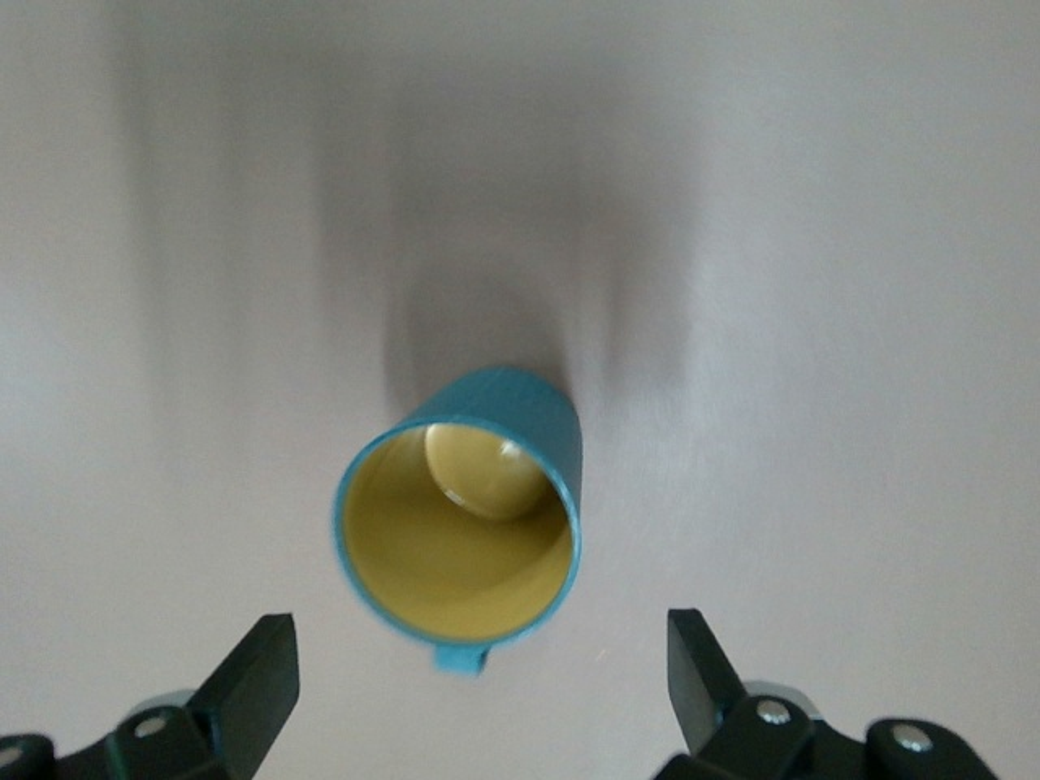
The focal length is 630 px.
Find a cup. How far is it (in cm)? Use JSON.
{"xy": [457, 528], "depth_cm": 27.1}
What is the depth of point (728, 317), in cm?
26.5
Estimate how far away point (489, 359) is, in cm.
28.2
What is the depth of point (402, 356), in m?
0.287
